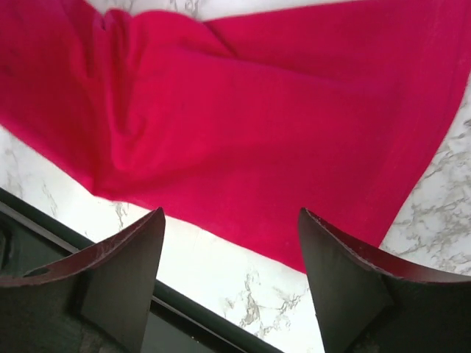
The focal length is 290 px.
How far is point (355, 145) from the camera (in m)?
0.205
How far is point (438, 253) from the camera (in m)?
0.202
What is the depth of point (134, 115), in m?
0.269
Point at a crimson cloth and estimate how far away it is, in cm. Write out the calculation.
Position in the image: (234, 123)
Endpoints: (235, 17), (235, 243)
Size in the image = 243 - 17 = 226 px
Actual size ≈ 18.7 cm
Distance = focal length · actual size / size in the image = 290 · 18.7 / 226 = 24.0 cm
